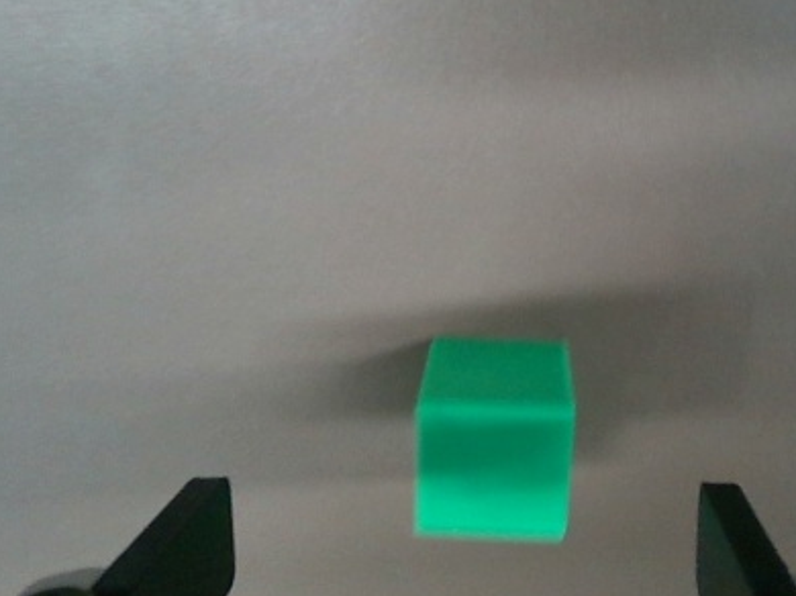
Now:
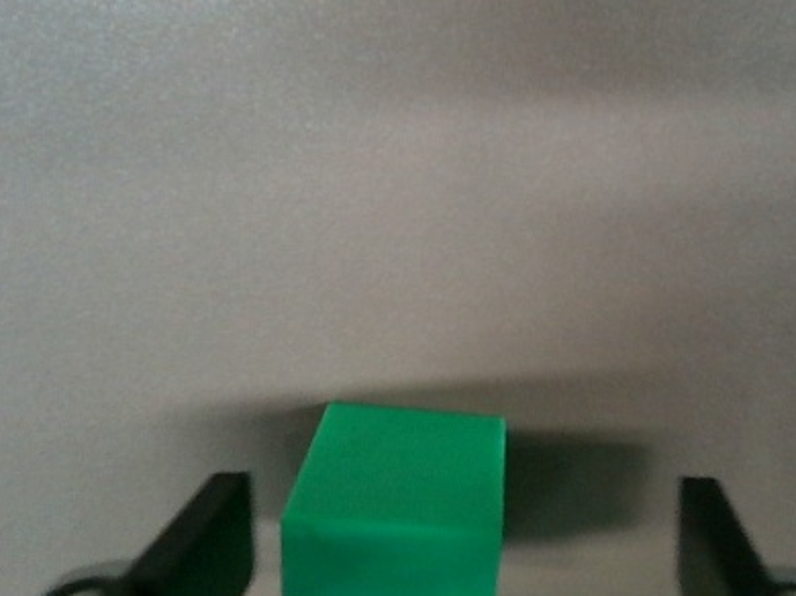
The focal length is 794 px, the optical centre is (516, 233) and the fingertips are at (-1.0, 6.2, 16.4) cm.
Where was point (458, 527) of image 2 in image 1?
[541, 411]
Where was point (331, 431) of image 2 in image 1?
[439, 355]
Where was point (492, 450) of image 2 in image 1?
[560, 364]
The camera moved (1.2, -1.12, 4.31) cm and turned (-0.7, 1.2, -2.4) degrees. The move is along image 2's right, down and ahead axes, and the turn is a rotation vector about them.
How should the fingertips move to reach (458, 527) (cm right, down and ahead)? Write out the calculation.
Match in image 1: (541, 411)
Lens distortion: small
Without the rotation = (541, 411) rotated by (0.7, -1.2, 2.4) degrees = (517, 401)
Parallax in y = 401 - 527 = -126 px
Pixels from centre = 401 - 233 = 168 px
Depth = (focal length * move down - pixels from centre * move ahead) / parallax = (794 * (-1.12) - 168 * 4.31) / (-126) = (-889.28 - 724.08) / (-126) = -1613.36 / (-126) = 12.8 cm
Right of the camera = (x - centre x) * depth / focal length = (458 - 516) * 12.8 / 794 = -0.9 cm
Down from the camera = (y - centre y) * depth / focal length = (527 - 233) * 12.8 / 794 = 4.7 cm
Offset = (right, down, depth) - fingertips = (-0.9, 4.7, 12.8) - (-1.0, 6.2, 16.4) = (0.1, -1.5, -3.6) cm
Between the fingers? maybe
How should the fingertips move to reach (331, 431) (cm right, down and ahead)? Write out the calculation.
Match in image 1: (439, 355)
Lens distortion: small
Without the rotation = (439, 355) rotated by (0.7, -1.2, 2.4) degrees = (417, 342)
Parallax in y = 342 - 431 = -89 px
Pixels from centre = 342 - 233 = 109 px
Depth = (focal length * move down - pixels from centre * move ahead) / parallax = (794 * (-1.12) - 109 * 4.31) / (-89) = (-889.28 - 469.79) / (-89) = -1359.07 / (-89) = 15.3 cm
Right of the camera = (x - centre x) * depth / focal length = (331 - 516) * 15.3 / 794 = -3.6 cm
Down from the camera = (y - centre y) * depth / focal length = (431 - 233) * 15.3 / 794 = 3.8 cm
Offset = (right, down, depth) - fingertips = (-3.6, 3.8, 15.3) - (-1.0, 6.2, 16.4) = (-2.6, -2.4, -1.1) cm
Between the fingers? no
